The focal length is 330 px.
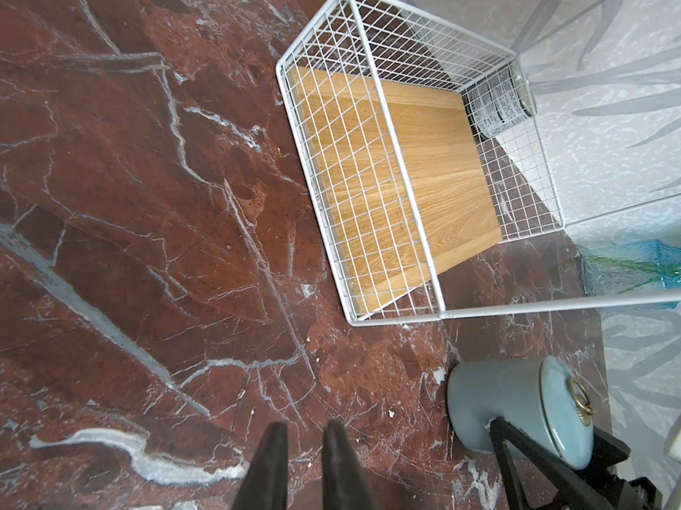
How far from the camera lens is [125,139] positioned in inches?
6.66

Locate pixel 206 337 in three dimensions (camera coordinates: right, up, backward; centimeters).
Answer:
(-7.9, -4.5, -18.2)

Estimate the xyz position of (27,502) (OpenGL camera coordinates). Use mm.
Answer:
(-129, -95, -121)

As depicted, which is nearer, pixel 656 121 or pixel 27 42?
pixel 27 42

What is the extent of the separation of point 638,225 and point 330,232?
2.436 ft

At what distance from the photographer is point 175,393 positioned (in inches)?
6.53

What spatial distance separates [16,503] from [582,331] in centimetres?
78.5

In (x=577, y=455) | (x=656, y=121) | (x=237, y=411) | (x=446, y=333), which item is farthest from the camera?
(x=656, y=121)

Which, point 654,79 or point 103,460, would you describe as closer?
point 103,460

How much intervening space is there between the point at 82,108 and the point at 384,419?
0.281m

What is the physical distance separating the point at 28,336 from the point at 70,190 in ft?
0.218

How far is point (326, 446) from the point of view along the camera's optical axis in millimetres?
83

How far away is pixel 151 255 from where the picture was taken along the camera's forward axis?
0.169 metres

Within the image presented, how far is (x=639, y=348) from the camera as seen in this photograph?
767 millimetres

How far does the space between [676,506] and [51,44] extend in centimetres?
45.3

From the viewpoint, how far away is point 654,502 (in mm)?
275

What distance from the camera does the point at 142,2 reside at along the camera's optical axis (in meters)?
0.189

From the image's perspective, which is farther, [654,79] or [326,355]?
[654,79]

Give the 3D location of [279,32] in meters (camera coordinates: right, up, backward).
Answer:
(-0.052, 0.172, -0.264)

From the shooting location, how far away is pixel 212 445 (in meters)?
0.174

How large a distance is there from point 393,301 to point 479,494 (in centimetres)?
21.3

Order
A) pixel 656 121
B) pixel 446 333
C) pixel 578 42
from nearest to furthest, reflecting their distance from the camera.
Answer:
pixel 446 333, pixel 578 42, pixel 656 121

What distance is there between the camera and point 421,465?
11.32 inches
